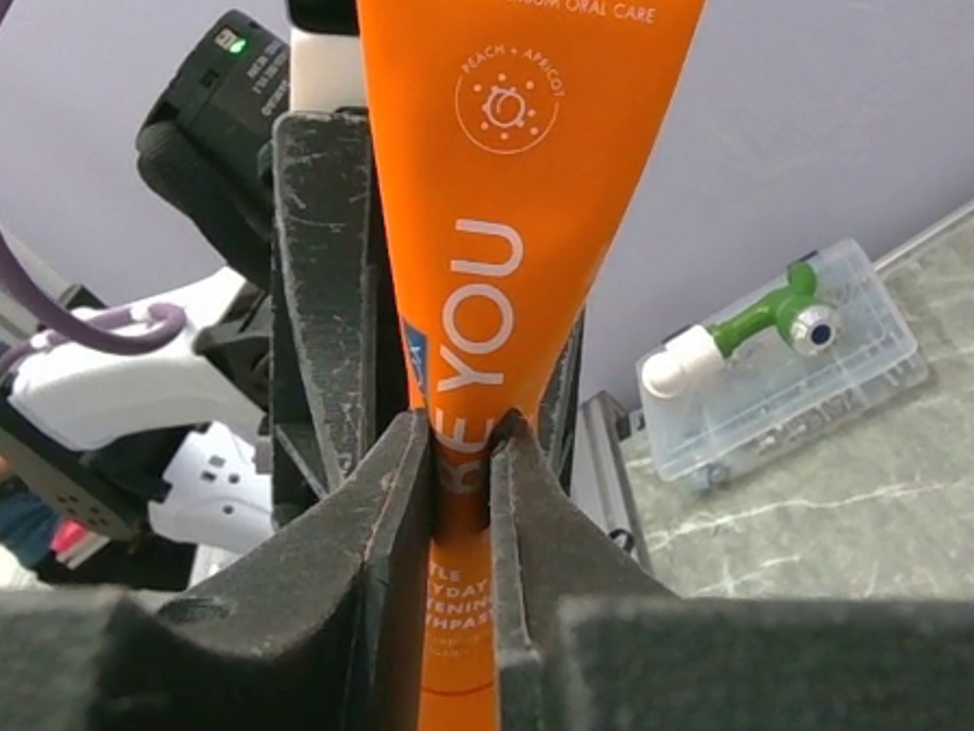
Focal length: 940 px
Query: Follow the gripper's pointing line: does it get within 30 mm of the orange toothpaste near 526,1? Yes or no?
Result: no
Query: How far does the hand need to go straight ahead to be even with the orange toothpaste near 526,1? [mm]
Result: 22 mm
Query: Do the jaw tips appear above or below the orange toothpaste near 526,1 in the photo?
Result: below
